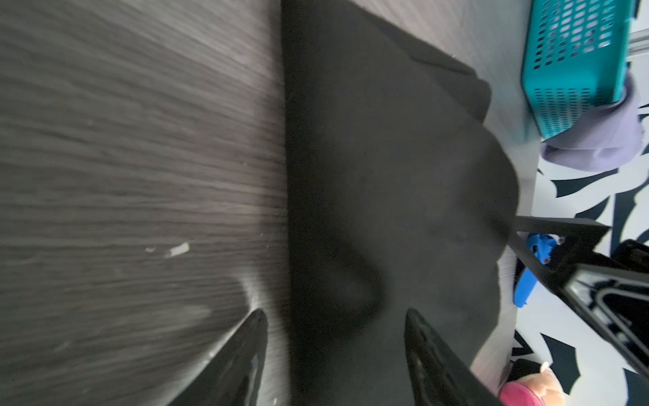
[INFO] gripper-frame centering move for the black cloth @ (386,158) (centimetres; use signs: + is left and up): [-2.6, 5.6]
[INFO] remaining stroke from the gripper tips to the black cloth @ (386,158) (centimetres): 3.7
